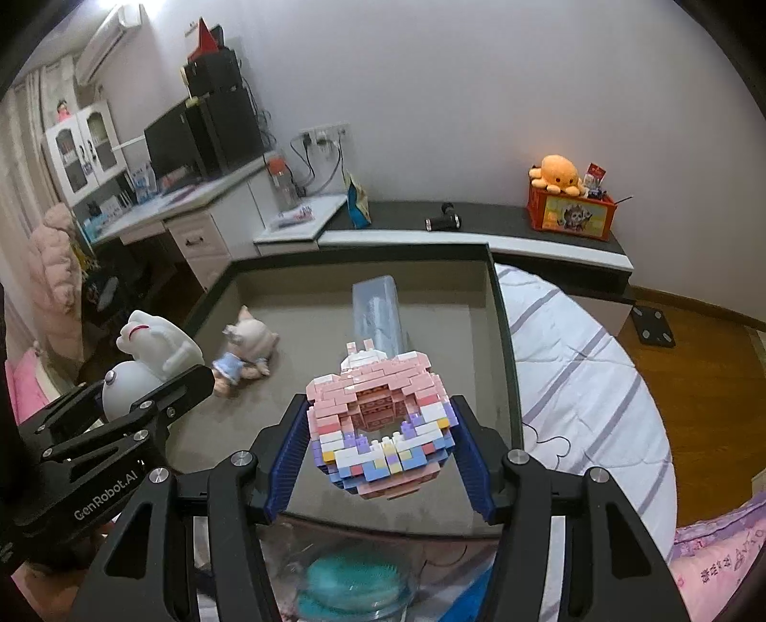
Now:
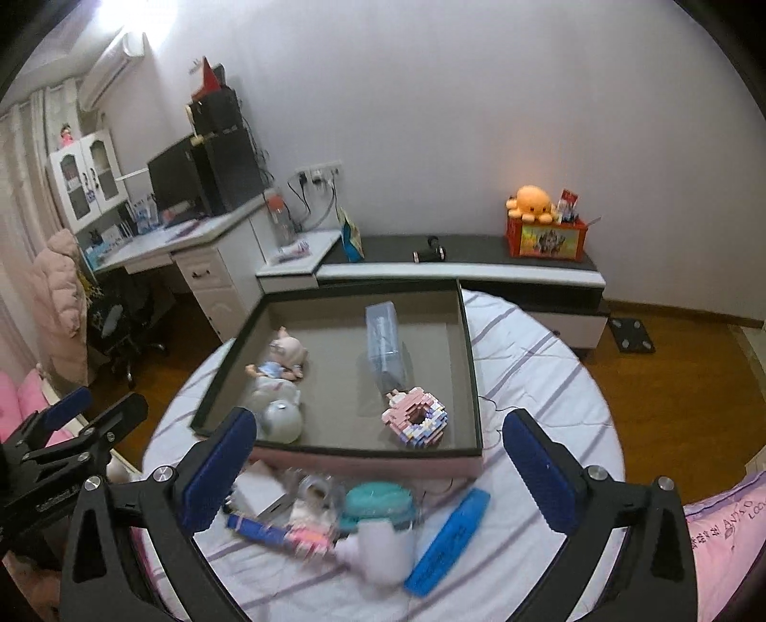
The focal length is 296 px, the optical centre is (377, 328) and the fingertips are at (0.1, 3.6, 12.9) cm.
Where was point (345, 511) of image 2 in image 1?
[307, 590]
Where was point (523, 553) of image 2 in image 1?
out of view
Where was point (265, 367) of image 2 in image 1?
[220, 361]
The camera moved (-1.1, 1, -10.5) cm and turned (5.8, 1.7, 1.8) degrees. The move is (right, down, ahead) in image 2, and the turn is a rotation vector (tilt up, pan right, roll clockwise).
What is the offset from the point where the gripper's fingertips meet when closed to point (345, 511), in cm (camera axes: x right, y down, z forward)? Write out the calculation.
Same point in image 1: (307, 590)
Lens distortion: too large to triangulate
Depth by eye ≈ 19.9 cm
Right of the camera ≈ -2.5 cm
Down from the camera ≈ 14.4 cm
From the fingertips = (right, down, depth) - fingertips = (-2.5, 14.4, 19.9) - (0.1, 3.6, 12.9) = (-2.6, 10.8, 7.0) cm
Would closing now pinch that exact spot? no
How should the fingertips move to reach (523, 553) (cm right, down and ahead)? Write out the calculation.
Same point in image 1: out of view, so can't triangulate
Depth by eye ≈ 16.2 cm
Right of the camera ≈ 11.6 cm
Down from the camera ≈ 17.9 cm
From the fingertips = (right, down, depth) - fingertips = (11.6, 17.9, 16.2) - (0.1, 3.6, 12.9) = (11.5, 14.3, 3.3) cm
Would closing now pinch that exact spot? no
